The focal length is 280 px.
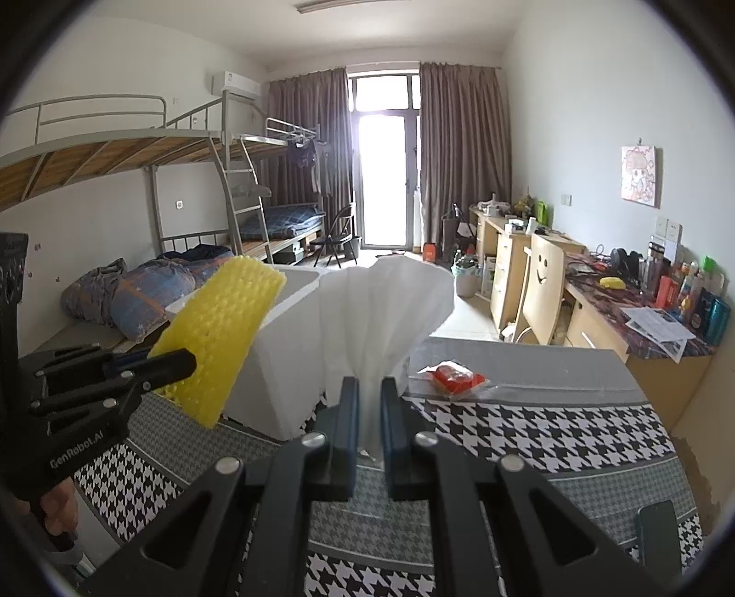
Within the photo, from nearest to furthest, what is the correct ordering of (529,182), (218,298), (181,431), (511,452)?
1. (218,298)
2. (511,452)
3. (181,431)
4. (529,182)

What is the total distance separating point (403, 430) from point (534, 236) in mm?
1269

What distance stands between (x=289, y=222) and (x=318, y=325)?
312.1 centimetres

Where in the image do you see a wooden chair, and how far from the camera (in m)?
[544,293], 0.980 m

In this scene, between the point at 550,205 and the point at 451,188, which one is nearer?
the point at 550,205

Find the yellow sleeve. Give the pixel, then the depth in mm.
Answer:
(220, 340), 153 mm

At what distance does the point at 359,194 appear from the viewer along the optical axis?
365.8 centimetres

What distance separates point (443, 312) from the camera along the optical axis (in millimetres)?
148

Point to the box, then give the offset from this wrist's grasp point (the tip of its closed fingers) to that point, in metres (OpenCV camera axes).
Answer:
(276, 376), offset (-0.094, 0.028, 0.142)

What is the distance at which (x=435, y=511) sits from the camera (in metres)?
0.055

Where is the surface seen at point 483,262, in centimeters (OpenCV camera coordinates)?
(105.8, -46.4, 240.9)

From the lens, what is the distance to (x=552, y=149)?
1705mm

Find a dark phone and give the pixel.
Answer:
(662,527)

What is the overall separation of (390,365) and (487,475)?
0.215 ft

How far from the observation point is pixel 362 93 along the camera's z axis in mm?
3055

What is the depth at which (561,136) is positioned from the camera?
4.953 ft

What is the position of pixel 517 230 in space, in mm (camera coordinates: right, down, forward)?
(963, -529, 1575)

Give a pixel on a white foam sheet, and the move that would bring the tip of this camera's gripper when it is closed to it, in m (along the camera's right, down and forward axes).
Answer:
(386, 312), offset (0.008, -0.037, 0.004)

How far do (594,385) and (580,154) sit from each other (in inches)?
74.19

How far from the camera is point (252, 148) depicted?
2.247 meters

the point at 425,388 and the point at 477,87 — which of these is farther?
the point at 477,87

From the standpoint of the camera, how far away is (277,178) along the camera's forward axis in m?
3.654

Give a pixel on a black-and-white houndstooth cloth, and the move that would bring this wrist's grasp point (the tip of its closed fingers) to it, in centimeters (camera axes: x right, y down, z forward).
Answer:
[528, 431], offset (20.9, 11.8, 17.3)
